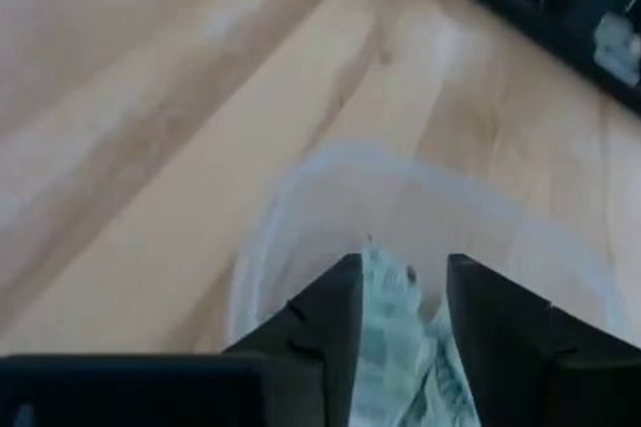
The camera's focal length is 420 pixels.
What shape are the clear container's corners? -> Rounded
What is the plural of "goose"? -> Geese
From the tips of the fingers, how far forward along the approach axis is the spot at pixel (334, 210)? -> Approx. 76 millimetres
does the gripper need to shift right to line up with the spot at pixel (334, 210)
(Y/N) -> N
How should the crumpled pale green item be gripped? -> Gently, pinching a raised fold
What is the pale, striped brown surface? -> It is a wooden tabletop or similar wood surface.
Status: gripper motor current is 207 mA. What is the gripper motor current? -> 207 mA
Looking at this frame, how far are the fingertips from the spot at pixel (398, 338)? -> Approx. 61 millimetres
